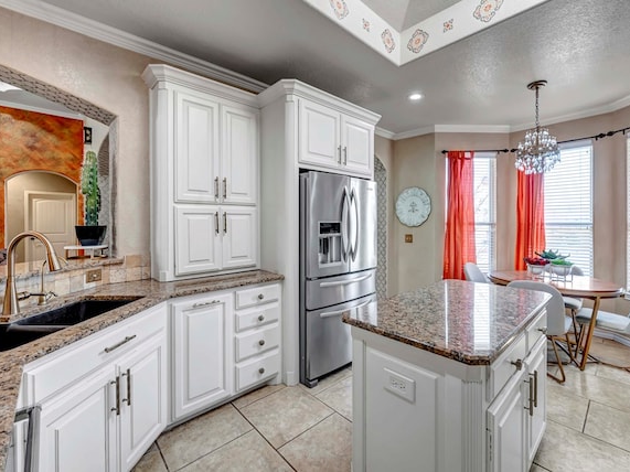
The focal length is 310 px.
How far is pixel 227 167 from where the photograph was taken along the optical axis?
2.53 m

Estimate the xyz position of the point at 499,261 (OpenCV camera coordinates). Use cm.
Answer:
(254, 36, 420)

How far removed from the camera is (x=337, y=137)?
2784mm

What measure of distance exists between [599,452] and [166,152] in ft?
10.9

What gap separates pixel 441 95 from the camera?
10.5 ft

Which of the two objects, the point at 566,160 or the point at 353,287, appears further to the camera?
the point at 566,160

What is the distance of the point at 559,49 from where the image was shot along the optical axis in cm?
228

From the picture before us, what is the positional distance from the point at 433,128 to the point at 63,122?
16.0ft

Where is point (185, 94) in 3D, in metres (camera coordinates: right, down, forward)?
(-0.93, -1.02, 2.30)

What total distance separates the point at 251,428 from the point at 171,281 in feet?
3.71

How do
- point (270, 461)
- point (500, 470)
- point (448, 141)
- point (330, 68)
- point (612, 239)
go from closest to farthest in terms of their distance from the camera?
point (500, 470) < point (270, 461) < point (330, 68) < point (612, 239) < point (448, 141)

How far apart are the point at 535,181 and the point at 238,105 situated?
3648 millimetres

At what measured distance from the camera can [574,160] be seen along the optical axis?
370 centimetres

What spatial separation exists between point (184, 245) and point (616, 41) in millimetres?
3469

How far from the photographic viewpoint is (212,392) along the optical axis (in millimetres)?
2201

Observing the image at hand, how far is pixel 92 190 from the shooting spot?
236cm

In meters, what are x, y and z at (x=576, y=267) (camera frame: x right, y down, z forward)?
(3.04, 0.36, 3.50)

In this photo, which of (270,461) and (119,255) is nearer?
(270,461)

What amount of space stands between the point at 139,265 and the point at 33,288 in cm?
65

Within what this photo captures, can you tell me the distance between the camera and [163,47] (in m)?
2.41

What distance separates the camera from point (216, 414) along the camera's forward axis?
7.31 feet

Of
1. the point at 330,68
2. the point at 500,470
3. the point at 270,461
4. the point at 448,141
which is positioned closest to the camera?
the point at 500,470

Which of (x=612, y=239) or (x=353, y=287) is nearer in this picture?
(x=353, y=287)
